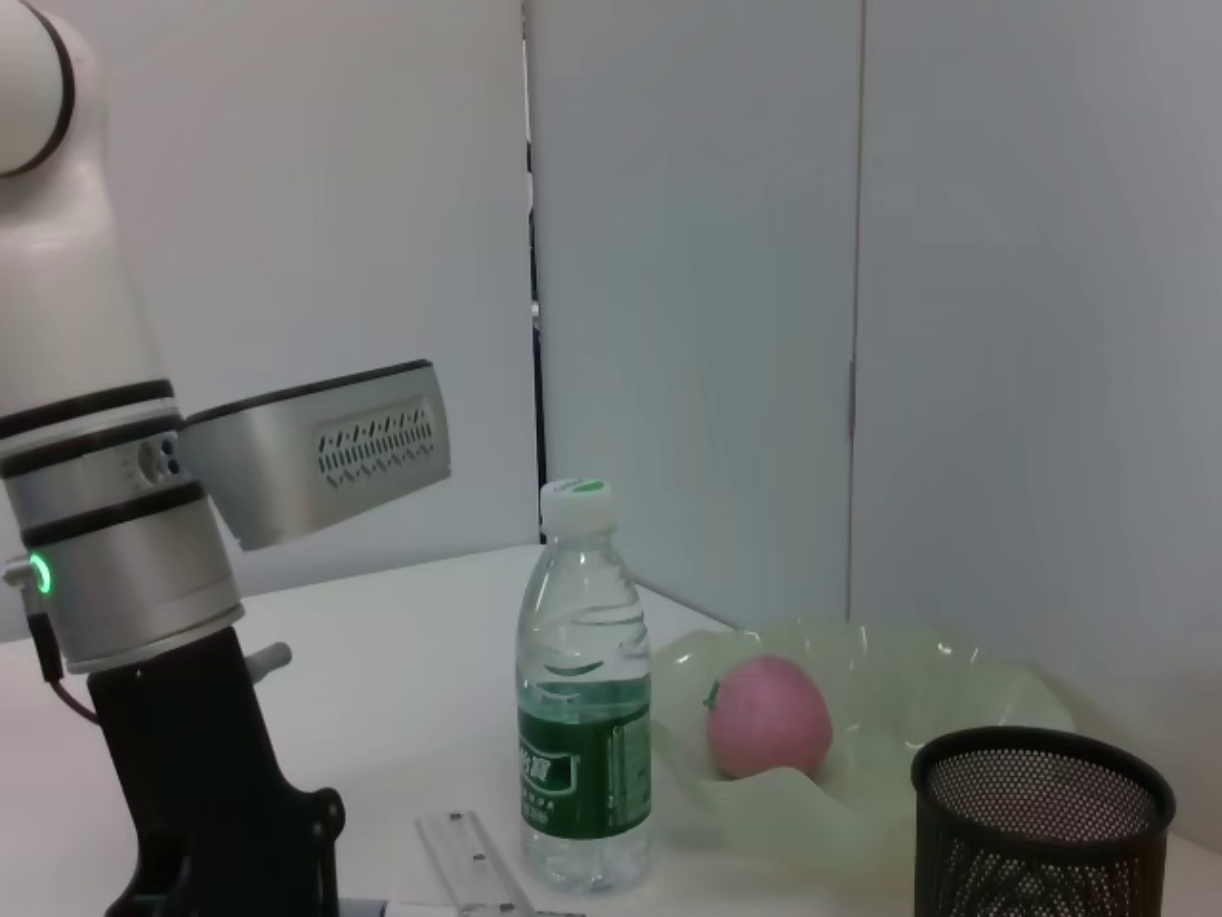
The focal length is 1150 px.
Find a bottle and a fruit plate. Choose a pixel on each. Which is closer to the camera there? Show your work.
Bottle: at (583, 639), depth ≈ 49.0 cm
Fruit plate: at (902, 686), depth ≈ 65.1 cm
Depths: 49.0 < 65.1
Closer: bottle
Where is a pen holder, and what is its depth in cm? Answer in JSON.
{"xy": [990, 839], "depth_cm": 36.2}
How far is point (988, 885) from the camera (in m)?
0.367
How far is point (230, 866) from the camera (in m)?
0.365
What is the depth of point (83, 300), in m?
0.354
